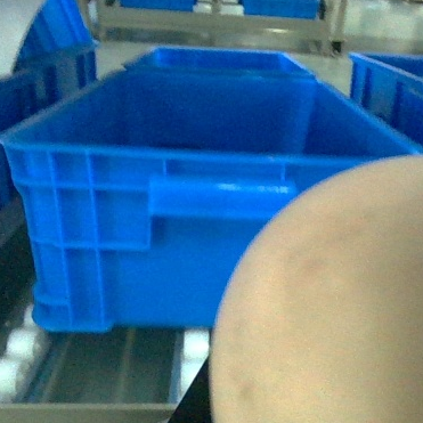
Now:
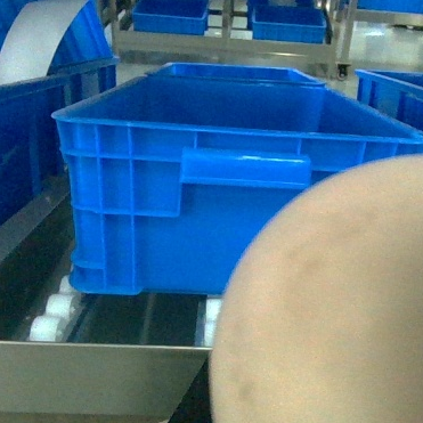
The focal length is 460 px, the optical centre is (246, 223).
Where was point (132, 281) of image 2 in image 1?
[101, 317]
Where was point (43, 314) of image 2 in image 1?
[3, 355]
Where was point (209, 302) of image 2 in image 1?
[186, 338]
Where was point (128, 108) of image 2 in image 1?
[100, 111]
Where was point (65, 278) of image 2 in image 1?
[28, 313]
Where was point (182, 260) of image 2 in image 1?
[156, 294]
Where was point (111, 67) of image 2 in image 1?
[89, 54]
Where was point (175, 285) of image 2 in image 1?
[149, 320]
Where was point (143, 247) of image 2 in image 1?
[111, 281]
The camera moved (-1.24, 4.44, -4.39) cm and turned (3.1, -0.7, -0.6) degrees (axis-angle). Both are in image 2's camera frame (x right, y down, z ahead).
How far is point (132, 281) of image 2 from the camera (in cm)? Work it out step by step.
In image 1: (101, 317)
Lens distortion: small
With the camera's turn undone = (101, 317) rotated by (-3.1, 0.7, 0.6) degrees = (104, 341)
Disparity in y = 341 − 281 = 60 px
Pixels from centre = 341 − 223 = 118 px
Depth = (focal length × move down − pixels from centre × move ahead) ÷ disparity = (460 × 4.44 − 118 × (-4.39)) ÷ 60 = (2042.4 − (-518.02)) ÷ 60 = 2560.42 ÷ 60 = 42.7 cm
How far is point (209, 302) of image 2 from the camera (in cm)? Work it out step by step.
In image 1: (186, 338)
Lens distortion: small
With the camera's turn undone = (186, 338) rotated by (-3.1, 0.7, 0.6) degrees = (189, 364)
Disparity in y = 364 − 302 = 62 px
Pixels from centre = 364 − 223 = 141 px
Depth = (focal length × move down − pixels from centre × move ahead) ÷ disparity = (460 × 4.44 − 141 × (-4.39)) ÷ 62 = (2042.4 − (-618.99)) ÷ 62 = 2661.39 ÷ 62 = 42.9 cm
